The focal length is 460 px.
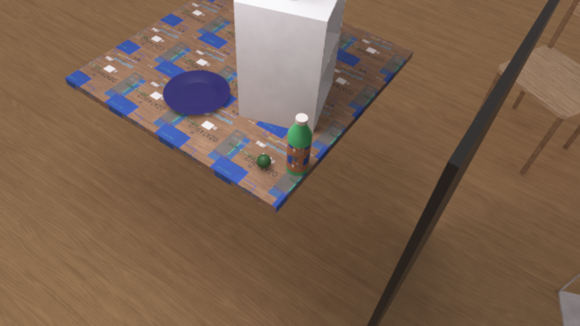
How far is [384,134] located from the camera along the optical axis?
2657 millimetres

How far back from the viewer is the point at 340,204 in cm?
232.8

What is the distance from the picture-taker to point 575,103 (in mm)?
2216

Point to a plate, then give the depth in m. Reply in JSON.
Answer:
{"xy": [196, 92], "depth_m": 1.427}

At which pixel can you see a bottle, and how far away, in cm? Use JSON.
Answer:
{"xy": [298, 146], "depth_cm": 114.8}

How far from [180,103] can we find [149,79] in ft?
0.514

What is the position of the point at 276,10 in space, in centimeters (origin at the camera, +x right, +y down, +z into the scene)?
(-3.2, -35.6, 107.0)

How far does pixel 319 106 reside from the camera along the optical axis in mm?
1406

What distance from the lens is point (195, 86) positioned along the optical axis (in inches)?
56.76

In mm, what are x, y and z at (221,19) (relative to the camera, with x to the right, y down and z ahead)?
(-252, -529, 1691)

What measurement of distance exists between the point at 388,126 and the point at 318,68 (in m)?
1.627

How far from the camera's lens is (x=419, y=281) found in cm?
207.6

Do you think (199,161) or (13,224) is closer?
(199,161)

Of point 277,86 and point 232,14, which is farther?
point 232,14

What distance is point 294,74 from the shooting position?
1.195m

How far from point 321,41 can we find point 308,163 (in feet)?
1.065

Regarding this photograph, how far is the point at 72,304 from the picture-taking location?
6.328ft

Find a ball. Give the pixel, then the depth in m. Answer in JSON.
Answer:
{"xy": [263, 161], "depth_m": 1.222}

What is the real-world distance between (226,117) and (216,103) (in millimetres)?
57

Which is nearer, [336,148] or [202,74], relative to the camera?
[202,74]
